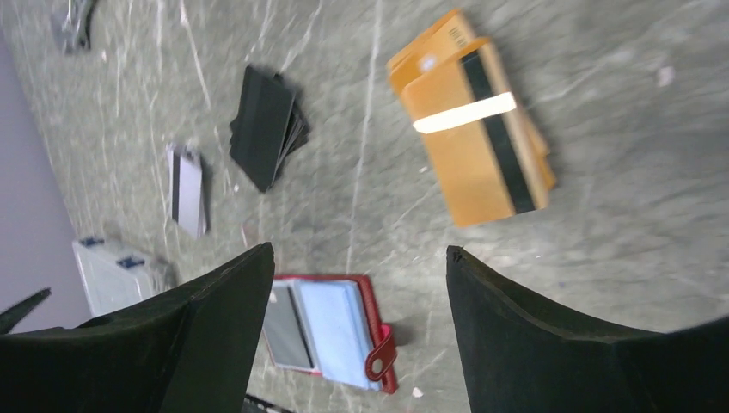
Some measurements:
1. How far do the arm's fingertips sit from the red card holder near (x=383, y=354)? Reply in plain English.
Straight-line range from the fingertips to the red card holder: 6.8 inches.
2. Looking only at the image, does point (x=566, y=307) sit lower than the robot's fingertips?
Yes.
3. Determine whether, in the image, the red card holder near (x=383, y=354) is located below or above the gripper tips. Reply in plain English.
The red card holder near (x=383, y=354) appears below the gripper tips in the image.
